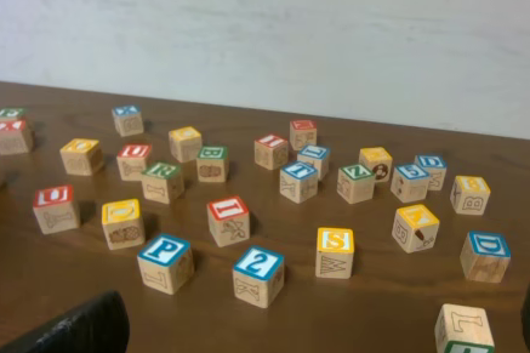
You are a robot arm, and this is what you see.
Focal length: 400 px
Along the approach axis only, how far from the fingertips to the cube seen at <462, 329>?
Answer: 12.5cm
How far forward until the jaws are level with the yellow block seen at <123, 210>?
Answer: 22.7cm
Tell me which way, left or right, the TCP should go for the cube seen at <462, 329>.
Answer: Right
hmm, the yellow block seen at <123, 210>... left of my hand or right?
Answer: Left
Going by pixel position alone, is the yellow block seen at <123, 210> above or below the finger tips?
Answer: Above
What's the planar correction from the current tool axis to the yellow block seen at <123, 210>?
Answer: 17.5cm left, 9.2cm down
